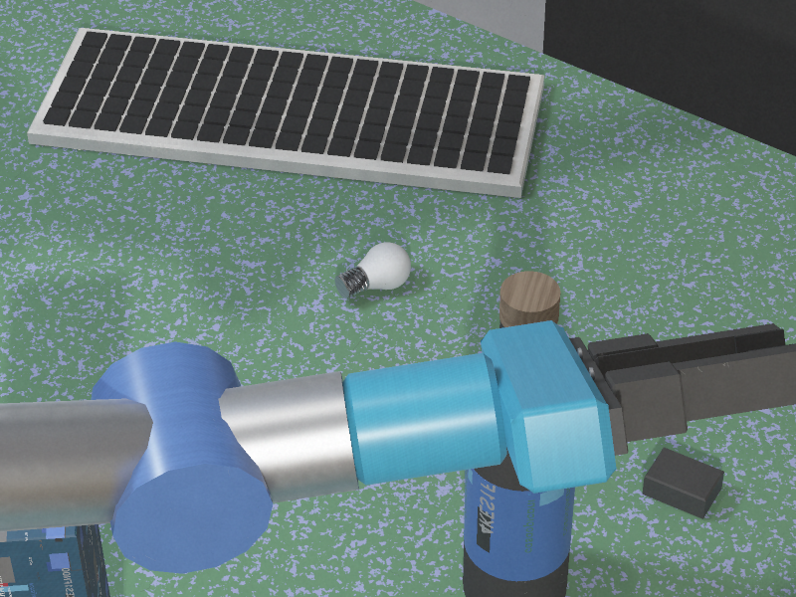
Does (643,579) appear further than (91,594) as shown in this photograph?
Yes

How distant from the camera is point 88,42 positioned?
4.986 ft

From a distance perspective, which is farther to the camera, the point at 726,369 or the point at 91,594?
the point at 91,594

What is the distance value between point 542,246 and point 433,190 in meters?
0.095

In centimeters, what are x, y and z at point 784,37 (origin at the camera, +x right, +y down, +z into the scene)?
(45.6, -30.8, 237.8)

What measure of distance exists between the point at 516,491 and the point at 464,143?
428 mm

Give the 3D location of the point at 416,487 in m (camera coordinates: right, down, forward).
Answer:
(0.011, 0.114, 1.216)

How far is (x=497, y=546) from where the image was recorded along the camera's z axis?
3.597 feet

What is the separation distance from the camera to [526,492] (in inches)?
41.80

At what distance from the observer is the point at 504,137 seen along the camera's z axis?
143.5cm

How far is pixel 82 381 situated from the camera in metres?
1.283

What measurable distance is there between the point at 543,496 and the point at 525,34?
68.53 inches

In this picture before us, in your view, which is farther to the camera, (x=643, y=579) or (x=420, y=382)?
(x=643, y=579)

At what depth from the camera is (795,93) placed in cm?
241.6

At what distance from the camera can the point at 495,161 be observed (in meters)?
1.414

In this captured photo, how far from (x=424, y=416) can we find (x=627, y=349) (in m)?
0.095

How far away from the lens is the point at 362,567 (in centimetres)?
117.1
